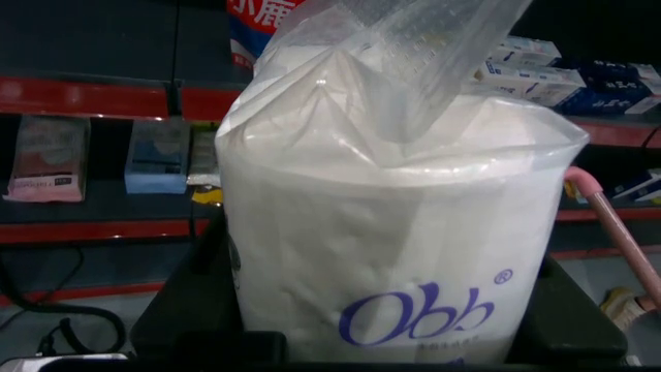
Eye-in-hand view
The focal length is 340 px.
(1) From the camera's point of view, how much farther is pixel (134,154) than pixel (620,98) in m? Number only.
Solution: 0.13
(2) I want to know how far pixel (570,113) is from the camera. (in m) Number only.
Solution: 0.58
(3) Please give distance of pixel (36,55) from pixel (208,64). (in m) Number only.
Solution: 0.18
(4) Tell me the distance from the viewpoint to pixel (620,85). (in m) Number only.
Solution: 0.59
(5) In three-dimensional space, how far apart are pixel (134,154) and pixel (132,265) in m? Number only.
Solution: 0.46
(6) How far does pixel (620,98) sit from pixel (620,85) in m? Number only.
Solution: 0.02
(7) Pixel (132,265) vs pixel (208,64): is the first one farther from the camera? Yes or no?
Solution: yes
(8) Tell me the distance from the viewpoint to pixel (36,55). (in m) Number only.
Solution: 0.37
